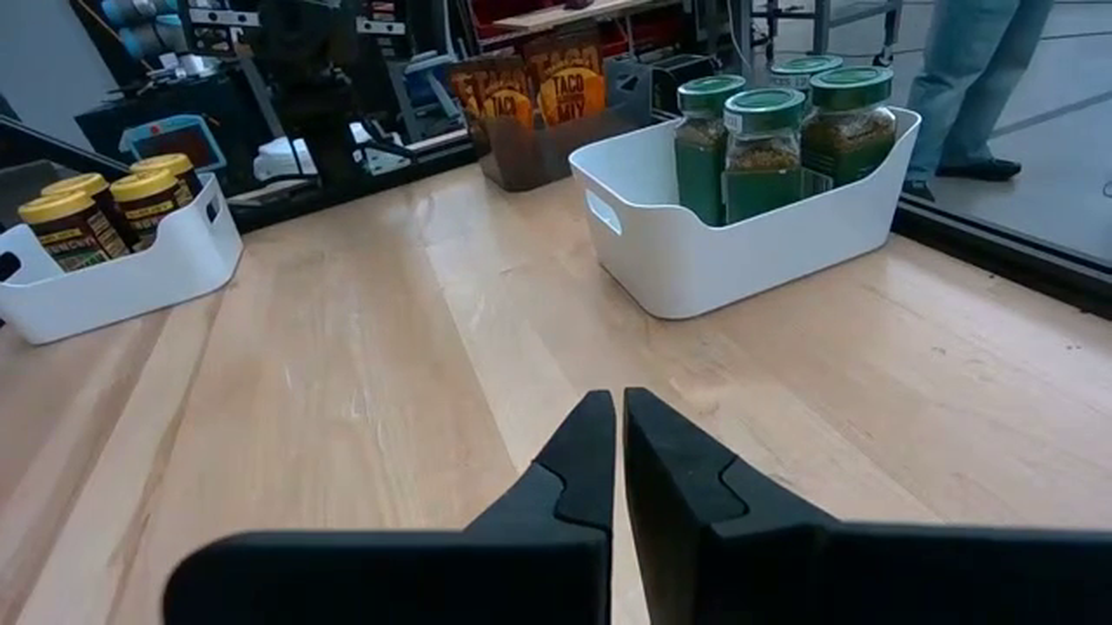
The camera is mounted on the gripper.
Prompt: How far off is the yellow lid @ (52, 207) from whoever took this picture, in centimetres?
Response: about 46 centimeters

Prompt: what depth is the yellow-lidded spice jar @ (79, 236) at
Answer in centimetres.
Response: about 48 centimeters

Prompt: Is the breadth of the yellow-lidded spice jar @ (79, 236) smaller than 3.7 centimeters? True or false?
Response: false

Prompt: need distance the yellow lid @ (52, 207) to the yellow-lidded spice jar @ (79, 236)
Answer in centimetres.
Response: about 3 centimeters

